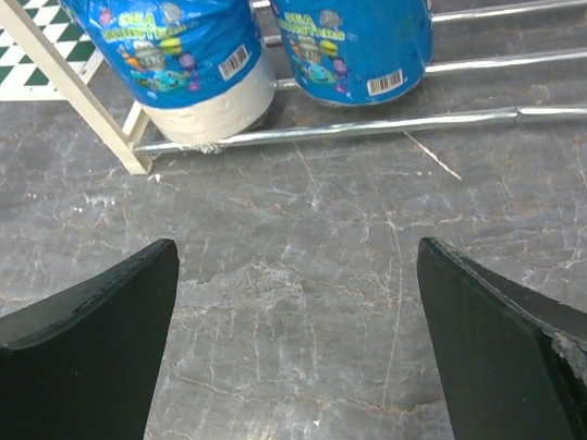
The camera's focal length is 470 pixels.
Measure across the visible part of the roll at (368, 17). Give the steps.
True size ≈ 10.0 cm
Endpoints: (277, 20), (430, 15)
Size in the image = √((430 - 277)² + (20 - 15)²) = 153 px
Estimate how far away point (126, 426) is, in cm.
10.6
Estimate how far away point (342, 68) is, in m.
0.312
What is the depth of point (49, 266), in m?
0.372
